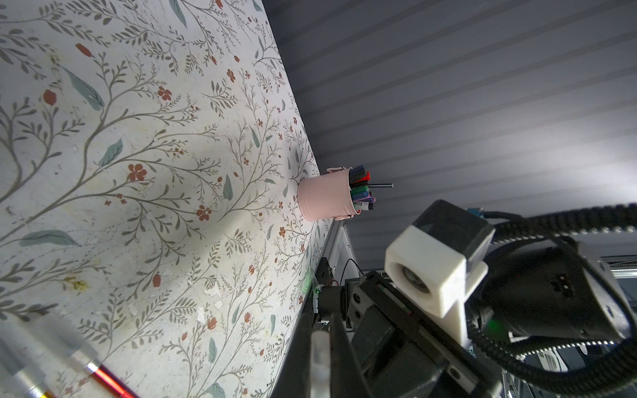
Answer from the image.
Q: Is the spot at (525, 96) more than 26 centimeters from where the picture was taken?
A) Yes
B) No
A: A) Yes
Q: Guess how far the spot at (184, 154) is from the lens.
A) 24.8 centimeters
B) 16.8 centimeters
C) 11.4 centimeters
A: A) 24.8 centimeters
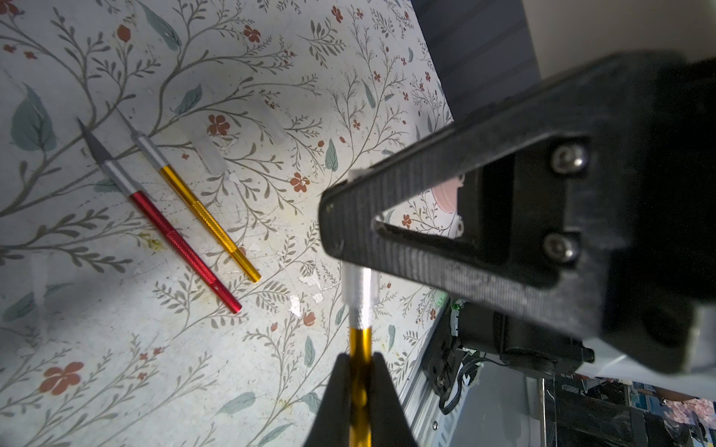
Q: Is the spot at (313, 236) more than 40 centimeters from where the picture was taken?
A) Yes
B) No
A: B) No
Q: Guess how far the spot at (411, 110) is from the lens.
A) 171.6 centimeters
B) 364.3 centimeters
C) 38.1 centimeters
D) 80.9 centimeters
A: C) 38.1 centimeters
